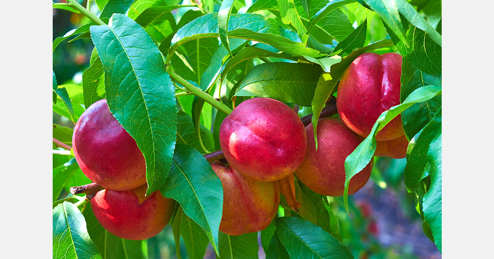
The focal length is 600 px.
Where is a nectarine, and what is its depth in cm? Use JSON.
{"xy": [108, 150], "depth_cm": 43.5}
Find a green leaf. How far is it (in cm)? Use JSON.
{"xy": [140, 91], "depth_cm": 40.7}
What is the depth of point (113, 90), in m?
0.402
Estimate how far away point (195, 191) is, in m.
0.425
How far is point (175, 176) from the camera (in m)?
0.439
